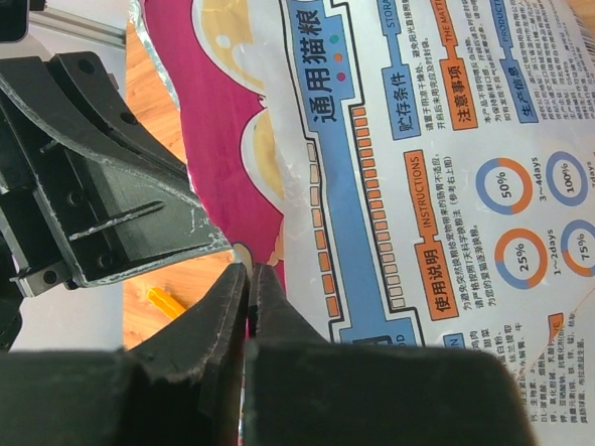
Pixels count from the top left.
Q: Estimate the distance that separates pixel 575,352 and pixel 320,27.
Options: 7.5 inches | 16.2 inches | 3.5 inches | 1.6 inches
A: 7.5 inches
Q: How far away from the viewer does pixel 407,170 sit?
Options: 6.9 inches | 11.7 inches | 20.0 inches
A: 6.9 inches
Q: please estimate depth for pixel 575,352
Options: 3.9 inches | 8.5 inches
A: 8.5 inches
Q: what depth is pixel 544,164 at
Options: 7.3 inches | 18.1 inches | 11.5 inches
A: 7.3 inches
